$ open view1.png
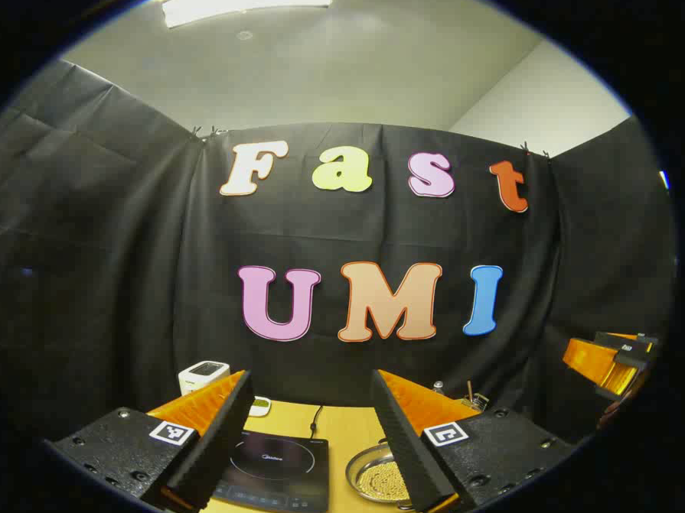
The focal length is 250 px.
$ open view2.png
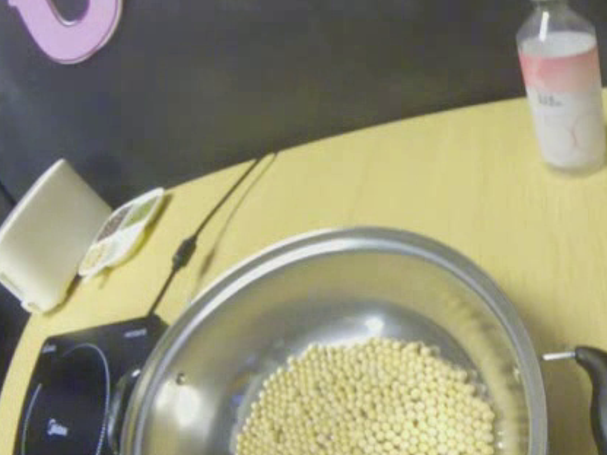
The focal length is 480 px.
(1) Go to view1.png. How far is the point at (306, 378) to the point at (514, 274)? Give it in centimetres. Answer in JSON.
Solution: {"estimate_cm": 91.3}
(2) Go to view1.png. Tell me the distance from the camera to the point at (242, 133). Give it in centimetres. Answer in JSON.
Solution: {"estimate_cm": 96.0}
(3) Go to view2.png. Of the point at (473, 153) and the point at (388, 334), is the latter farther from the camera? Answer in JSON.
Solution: {"estimate": false}
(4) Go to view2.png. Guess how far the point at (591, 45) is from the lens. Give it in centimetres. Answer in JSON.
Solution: {"estimate_cm": 28.5}
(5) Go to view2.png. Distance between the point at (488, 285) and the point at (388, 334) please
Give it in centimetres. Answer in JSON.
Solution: {"estimate_cm": 11.0}
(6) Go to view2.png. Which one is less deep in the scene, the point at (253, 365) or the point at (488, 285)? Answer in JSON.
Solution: {"estimate": "point at (488, 285)"}
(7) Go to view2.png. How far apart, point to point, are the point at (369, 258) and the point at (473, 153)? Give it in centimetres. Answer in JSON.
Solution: {"estimate_cm": 23.1}
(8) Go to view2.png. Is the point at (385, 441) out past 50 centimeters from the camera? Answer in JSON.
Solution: {"estimate": false}
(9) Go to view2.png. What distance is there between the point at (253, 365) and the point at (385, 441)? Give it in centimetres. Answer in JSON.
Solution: {"estimate_cm": 12.2}
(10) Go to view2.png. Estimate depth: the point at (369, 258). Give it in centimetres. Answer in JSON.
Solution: {"estimate_cm": 28.0}
